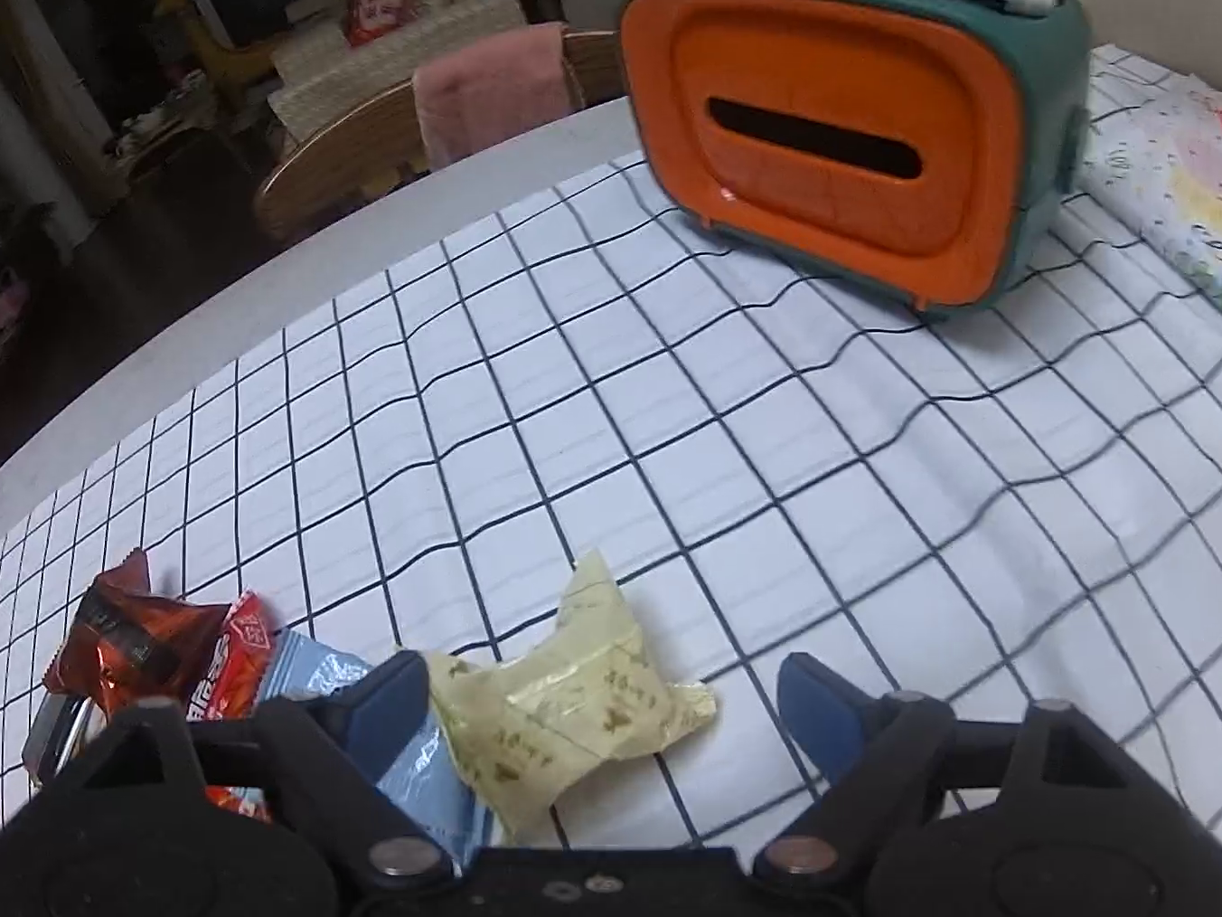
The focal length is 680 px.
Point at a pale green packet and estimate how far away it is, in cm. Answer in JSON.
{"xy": [571, 704], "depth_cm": 17.3}
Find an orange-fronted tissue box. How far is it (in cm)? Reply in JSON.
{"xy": [838, 144], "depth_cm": 22.4}
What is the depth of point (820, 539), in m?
0.227
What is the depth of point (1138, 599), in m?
0.176
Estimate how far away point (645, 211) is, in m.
0.349
